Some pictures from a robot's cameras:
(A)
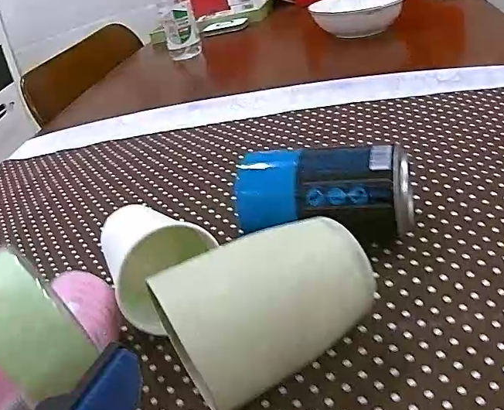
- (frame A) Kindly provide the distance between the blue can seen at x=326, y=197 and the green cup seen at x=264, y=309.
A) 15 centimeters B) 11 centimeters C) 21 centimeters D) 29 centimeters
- B) 11 centimeters
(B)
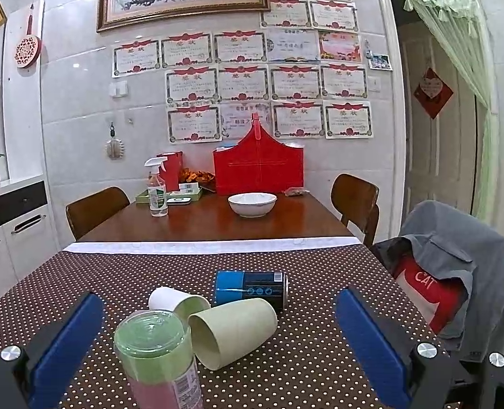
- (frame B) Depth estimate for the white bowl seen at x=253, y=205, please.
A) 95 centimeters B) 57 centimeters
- A) 95 centimeters
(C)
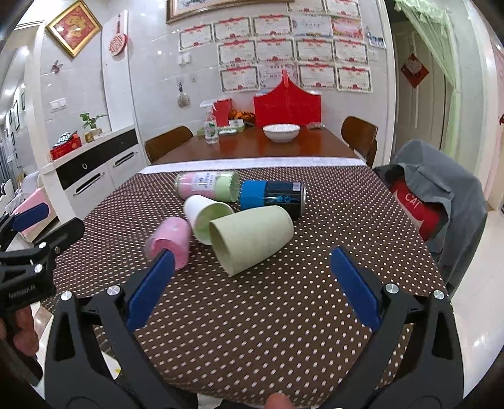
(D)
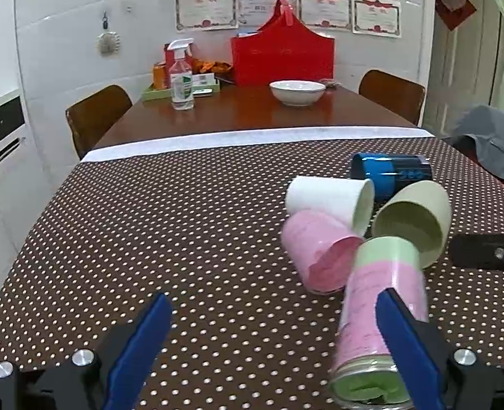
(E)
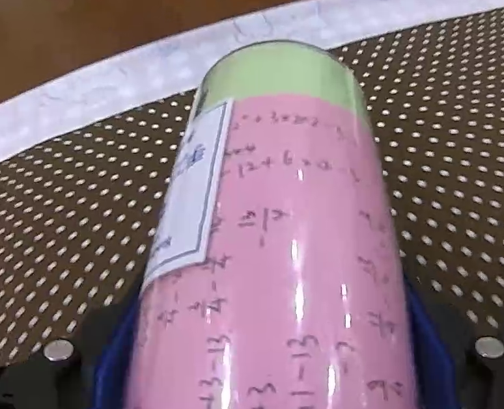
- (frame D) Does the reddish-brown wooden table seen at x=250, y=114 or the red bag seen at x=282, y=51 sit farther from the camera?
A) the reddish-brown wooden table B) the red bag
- B) the red bag
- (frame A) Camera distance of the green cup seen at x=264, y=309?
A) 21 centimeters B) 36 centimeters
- A) 21 centimeters
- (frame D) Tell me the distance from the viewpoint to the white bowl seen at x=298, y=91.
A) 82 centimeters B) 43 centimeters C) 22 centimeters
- A) 82 centimeters
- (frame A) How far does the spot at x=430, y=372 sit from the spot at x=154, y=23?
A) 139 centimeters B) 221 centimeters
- A) 139 centimeters
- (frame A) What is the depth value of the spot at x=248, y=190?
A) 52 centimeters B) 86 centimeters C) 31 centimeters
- C) 31 centimeters
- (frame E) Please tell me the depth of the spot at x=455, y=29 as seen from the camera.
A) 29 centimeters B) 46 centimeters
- A) 29 centimeters
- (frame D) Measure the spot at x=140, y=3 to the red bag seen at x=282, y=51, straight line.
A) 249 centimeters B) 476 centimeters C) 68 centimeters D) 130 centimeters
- C) 68 centimeters
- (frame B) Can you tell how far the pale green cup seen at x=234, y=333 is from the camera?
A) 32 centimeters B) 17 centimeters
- A) 32 centimeters
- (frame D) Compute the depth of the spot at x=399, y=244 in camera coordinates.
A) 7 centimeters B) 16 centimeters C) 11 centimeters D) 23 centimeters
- D) 23 centimeters
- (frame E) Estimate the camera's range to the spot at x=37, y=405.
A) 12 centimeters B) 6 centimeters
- B) 6 centimeters
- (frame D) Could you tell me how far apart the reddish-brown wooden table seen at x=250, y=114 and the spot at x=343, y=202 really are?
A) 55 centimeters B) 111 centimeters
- A) 55 centimeters
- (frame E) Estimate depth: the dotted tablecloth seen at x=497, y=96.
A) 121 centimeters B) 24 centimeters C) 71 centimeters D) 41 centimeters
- B) 24 centimeters
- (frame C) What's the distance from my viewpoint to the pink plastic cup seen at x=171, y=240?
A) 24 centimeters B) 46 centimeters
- A) 24 centimeters
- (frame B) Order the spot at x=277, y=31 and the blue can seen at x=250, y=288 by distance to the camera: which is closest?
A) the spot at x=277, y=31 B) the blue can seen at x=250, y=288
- B) the blue can seen at x=250, y=288
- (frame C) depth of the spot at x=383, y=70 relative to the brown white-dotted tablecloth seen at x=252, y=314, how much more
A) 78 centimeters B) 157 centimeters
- A) 78 centimeters
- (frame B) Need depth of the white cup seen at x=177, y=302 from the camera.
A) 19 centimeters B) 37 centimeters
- B) 37 centimeters
